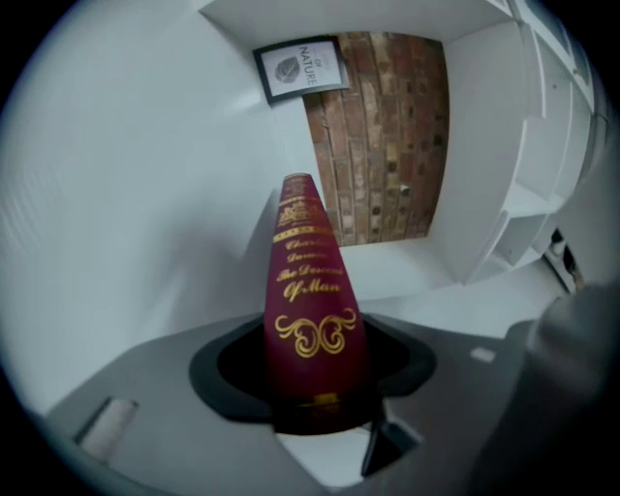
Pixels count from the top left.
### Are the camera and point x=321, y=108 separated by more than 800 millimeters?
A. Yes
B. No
B

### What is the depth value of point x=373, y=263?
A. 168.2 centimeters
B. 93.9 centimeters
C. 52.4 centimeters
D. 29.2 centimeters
C

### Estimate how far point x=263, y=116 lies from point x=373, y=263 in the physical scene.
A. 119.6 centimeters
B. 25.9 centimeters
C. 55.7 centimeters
C

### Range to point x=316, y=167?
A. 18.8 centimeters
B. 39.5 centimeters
B

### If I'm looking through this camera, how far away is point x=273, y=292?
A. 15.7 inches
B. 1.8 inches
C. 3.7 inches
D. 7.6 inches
C

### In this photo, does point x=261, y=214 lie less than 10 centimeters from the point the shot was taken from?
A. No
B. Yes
A

